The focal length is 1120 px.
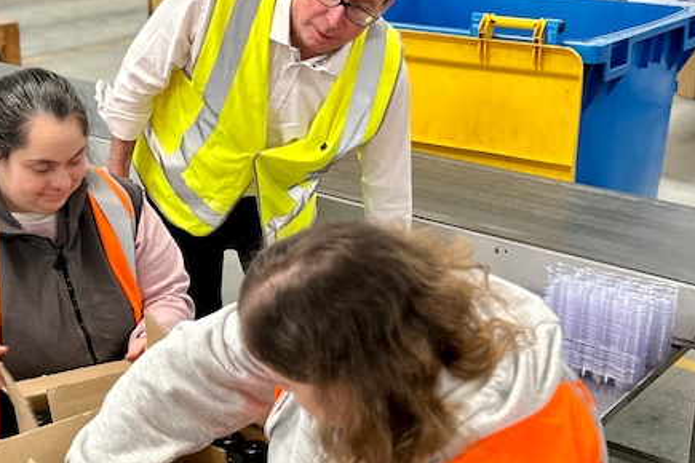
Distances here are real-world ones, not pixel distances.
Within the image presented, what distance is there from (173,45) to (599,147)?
1765 mm

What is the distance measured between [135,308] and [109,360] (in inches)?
4.4

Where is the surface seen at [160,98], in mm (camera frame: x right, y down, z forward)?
(-457, -326, 2745)

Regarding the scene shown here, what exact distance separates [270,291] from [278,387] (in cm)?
35

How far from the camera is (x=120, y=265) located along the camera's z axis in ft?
6.96

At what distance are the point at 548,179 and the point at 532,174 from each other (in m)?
0.12

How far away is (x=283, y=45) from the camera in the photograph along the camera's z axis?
2585mm

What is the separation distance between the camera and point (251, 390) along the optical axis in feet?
4.94

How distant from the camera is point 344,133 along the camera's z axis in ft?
8.68

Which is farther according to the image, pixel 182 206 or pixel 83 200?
pixel 182 206

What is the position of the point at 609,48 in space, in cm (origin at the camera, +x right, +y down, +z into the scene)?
(79, -55, 357)

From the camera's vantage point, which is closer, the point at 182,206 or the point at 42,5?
the point at 182,206

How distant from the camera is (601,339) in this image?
98.9 inches

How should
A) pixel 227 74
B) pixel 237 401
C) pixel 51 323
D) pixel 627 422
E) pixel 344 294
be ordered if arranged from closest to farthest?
pixel 344 294 < pixel 237 401 < pixel 51 323 < pixel 227 74 < pixel 627 422

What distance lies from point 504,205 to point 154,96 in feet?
3.34

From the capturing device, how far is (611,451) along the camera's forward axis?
3.32m

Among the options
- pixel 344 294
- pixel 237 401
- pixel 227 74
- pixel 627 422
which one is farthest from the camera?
pixel 627 422

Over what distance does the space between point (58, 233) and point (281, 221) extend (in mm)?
820

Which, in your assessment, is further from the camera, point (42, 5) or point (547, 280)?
point (42, 5)

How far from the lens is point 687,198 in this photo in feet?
19.8

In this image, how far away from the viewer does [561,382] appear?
1.27 metres

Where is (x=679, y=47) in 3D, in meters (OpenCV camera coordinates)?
(1.15, -0.64, 4.16)

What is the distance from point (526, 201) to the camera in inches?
125
